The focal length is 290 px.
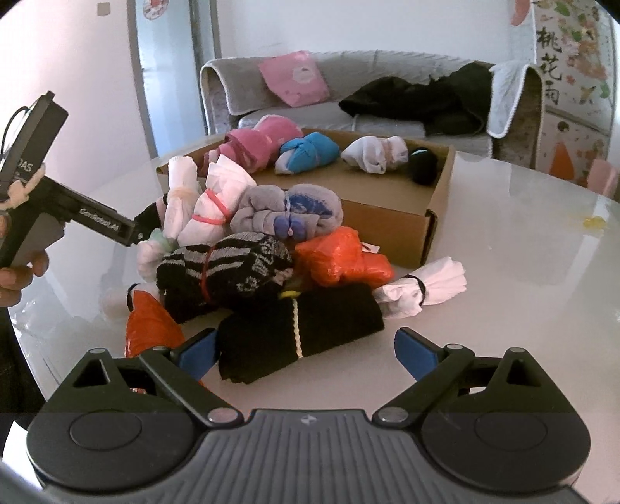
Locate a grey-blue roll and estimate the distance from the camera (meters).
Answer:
[291,213], 0.172 meters

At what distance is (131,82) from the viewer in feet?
3.724

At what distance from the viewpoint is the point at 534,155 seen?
33.01 inches

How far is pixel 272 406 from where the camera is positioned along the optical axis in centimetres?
13.1

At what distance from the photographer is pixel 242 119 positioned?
1.305m

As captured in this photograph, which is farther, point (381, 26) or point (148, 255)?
point (381, 26)

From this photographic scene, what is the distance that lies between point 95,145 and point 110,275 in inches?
55.67

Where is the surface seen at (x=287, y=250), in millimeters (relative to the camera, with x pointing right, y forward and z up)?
(-12, 164, 8)

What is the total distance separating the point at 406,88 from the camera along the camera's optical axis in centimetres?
101.3

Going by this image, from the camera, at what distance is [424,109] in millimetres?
995

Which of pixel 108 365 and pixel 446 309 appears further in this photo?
pixel 446 309

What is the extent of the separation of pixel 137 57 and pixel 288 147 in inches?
61.89

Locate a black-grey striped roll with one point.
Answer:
[225, 268]

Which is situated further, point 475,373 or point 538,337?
point 538,337

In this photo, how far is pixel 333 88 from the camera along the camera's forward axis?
149.0 cm

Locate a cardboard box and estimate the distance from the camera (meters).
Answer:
(388, 217), 0.192 meters

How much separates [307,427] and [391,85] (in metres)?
1.339

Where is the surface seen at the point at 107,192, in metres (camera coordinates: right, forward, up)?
(-0.387, 0.441, 0.139)

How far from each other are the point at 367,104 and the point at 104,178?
4.507 ft

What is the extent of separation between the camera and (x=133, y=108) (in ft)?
4.028
